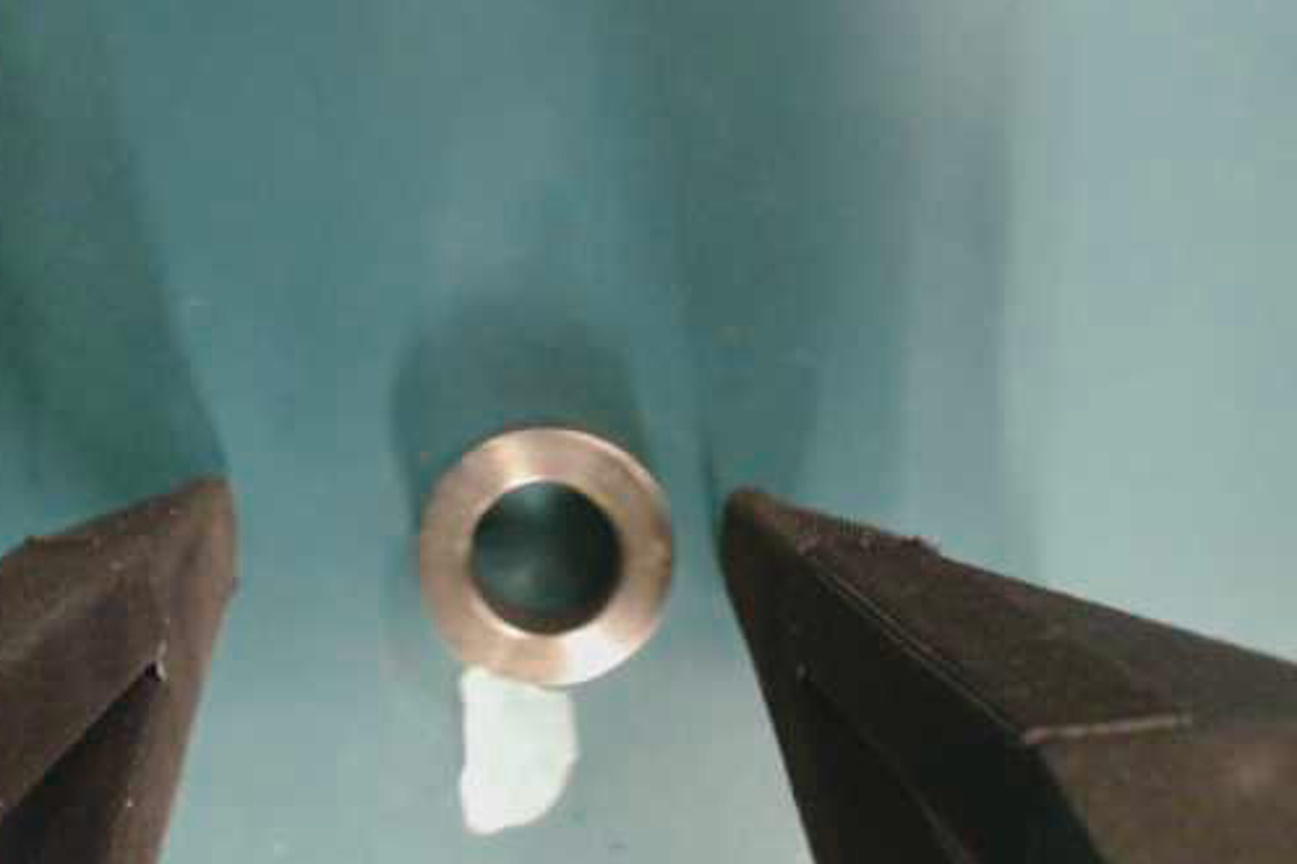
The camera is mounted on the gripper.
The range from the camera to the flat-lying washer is 6.6 in.
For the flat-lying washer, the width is 1.0 in.
